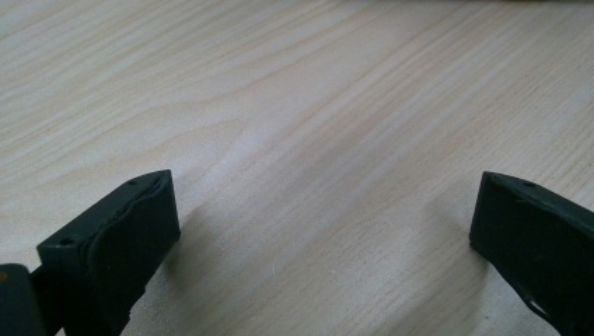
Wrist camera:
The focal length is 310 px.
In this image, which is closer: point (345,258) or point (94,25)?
point (345,258)
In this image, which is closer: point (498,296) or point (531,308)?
point (531,308)
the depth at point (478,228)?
8.6 cm
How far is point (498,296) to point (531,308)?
2.2 cm
